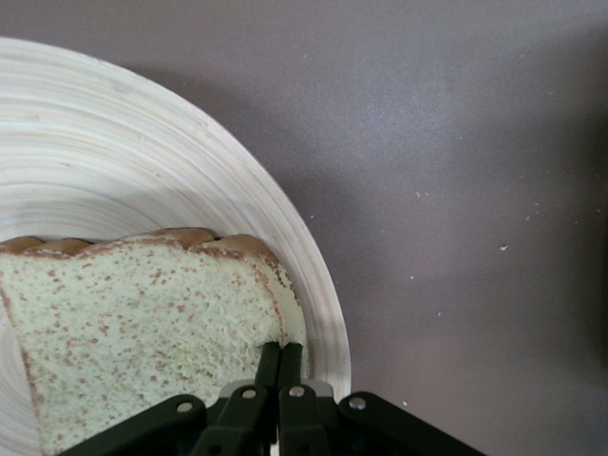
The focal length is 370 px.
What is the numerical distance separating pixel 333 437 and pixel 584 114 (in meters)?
0.20

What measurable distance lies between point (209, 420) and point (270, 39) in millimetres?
169

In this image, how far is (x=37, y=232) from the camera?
182 millimetres

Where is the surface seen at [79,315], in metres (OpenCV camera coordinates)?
(-0.104, 0.040, 0.167)

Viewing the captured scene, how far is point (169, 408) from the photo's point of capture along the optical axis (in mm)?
107

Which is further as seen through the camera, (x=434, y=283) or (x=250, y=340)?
(x=434, y=283)

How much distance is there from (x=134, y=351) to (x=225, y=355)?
0.04 meters

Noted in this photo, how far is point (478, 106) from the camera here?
0.19 m

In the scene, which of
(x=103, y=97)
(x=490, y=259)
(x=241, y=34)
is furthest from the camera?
(x=490, y=259)

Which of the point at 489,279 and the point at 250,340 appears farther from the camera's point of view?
the point at 489,279

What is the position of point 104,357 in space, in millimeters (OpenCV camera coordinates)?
(-95, 60, 171)

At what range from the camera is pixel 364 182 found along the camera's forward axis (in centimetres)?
19.6

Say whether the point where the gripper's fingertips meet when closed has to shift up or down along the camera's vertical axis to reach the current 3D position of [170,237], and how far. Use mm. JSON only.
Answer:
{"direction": "up", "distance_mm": 57}

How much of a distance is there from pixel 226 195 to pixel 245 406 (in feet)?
0.28

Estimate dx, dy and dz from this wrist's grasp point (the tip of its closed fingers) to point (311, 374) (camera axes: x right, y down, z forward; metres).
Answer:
(0.013, 0.008, 0.007)

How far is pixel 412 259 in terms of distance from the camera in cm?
20.4

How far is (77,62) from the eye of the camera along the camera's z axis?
143 millimetres

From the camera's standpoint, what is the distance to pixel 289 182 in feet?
0.64

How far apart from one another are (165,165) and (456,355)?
0.19m

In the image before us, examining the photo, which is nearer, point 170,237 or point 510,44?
point 170,237

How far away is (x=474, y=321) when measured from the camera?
212 mm

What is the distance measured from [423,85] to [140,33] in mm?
144

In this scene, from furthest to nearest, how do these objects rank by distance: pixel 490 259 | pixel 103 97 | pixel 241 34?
1. pixel 490 259
2. pixel 241 34
3. pixel 103 97

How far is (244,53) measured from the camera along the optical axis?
0.602 ft

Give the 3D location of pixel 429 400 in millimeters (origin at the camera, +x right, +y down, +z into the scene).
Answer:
(75, 103, 220)

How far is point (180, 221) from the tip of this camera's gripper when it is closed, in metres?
0.08

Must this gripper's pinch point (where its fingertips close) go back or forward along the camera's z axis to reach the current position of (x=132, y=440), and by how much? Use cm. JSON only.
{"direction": "back", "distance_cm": 6.9}
